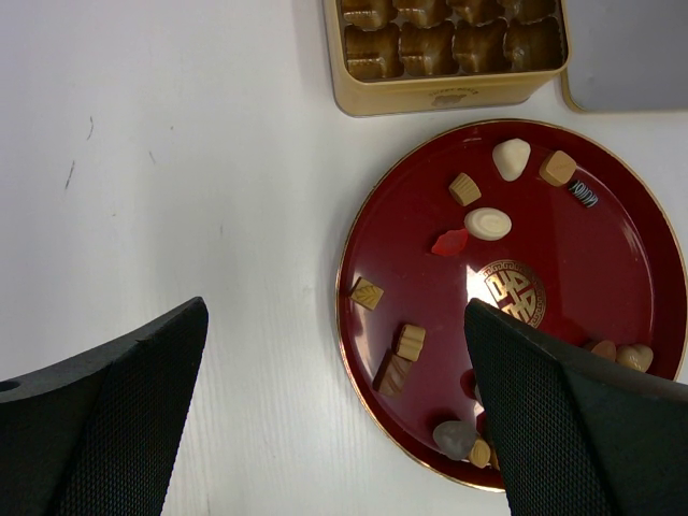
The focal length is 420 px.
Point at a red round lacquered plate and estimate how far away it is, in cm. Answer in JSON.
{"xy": [596, 273], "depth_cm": 37.1}
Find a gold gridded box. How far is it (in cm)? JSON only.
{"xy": [404, 94], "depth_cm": 32.5}
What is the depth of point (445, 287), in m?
0.355
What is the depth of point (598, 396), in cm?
7.4
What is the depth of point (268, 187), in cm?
34.8
